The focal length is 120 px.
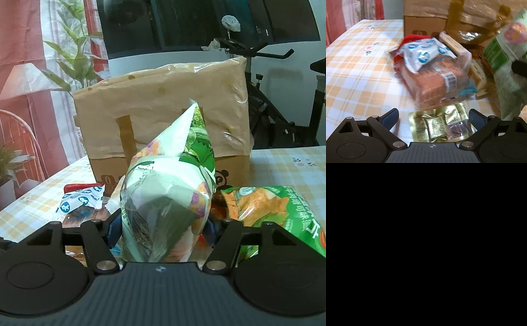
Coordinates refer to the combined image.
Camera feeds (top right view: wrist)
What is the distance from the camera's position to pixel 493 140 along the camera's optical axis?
56 millimetres

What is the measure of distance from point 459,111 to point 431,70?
0.249 ft

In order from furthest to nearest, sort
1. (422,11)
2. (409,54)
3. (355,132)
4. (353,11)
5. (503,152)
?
(353,11)
(422,11)
(409,54)
(355,132)
(503,152)

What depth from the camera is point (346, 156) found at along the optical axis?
0.04m

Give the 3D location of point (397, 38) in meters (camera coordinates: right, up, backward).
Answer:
(-0.087, 0.128, -0.326)

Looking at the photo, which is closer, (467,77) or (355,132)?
(355,132)

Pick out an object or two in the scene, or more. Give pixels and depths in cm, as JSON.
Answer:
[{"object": "brick-shaped pink wafer pack", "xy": [440, 82], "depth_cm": 15.7}, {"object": "white-and-blue wrapper", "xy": [422, 54], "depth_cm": 16.3}, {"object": "gold foil packet", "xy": [439, 126], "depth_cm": 15.2}, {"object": "checked tablecloth", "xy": [349, 70], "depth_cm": 22.3}]

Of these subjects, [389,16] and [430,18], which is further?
[389,16]

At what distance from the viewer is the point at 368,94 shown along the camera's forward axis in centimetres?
18.5

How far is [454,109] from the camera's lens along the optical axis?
17.2 cm

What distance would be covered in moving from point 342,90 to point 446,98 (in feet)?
0.64

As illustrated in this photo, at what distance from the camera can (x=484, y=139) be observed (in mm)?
62

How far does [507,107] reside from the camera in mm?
144

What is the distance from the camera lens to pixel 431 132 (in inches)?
5.76

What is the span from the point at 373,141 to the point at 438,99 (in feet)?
0.39

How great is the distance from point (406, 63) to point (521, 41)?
6.96 inches

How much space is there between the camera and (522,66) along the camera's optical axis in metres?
0.11

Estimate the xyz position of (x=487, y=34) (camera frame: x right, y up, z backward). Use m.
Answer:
(0.142, 0.112, -0.235)
